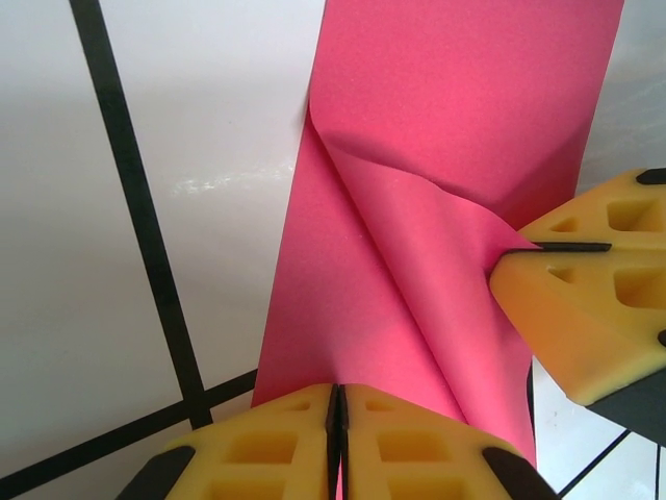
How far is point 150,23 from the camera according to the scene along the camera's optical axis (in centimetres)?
6.5

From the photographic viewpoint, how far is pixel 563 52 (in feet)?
0.398

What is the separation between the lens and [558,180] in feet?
0.422

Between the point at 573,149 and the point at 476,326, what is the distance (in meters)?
0.071

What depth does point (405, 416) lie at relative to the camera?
2.91 inches

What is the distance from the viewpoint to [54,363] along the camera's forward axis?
0.065 metres

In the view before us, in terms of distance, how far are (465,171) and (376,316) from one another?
0.146 ft

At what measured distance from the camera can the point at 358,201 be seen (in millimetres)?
87

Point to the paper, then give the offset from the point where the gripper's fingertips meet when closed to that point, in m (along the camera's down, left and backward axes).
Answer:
[437,125], offset (-0.065, -0.025, -0.006)

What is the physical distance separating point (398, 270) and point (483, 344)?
3.4cm

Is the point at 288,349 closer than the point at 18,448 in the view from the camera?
No

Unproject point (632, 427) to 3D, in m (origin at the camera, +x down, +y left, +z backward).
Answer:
(0.043, -0.073, -0.099)

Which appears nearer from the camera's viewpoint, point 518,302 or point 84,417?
point 84,417

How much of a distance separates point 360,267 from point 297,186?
0.078 feet

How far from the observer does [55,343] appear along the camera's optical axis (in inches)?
2.54

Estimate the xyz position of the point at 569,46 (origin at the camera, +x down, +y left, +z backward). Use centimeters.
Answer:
(-6.2, -7.2, -12.2)

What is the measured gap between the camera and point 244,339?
81 millimetres
